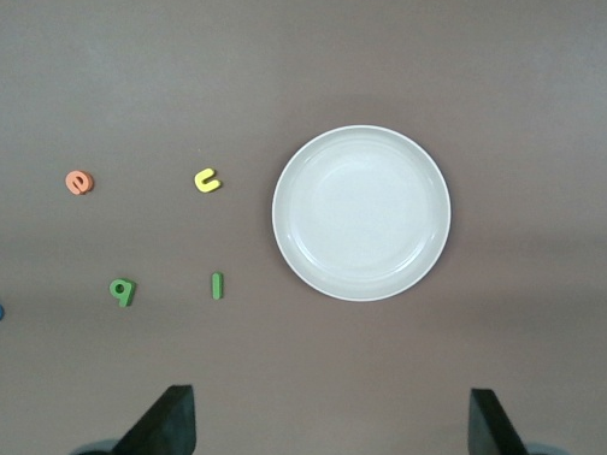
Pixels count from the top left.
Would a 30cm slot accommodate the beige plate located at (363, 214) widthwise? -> yes
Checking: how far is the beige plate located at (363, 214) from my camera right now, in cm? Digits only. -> 53.8
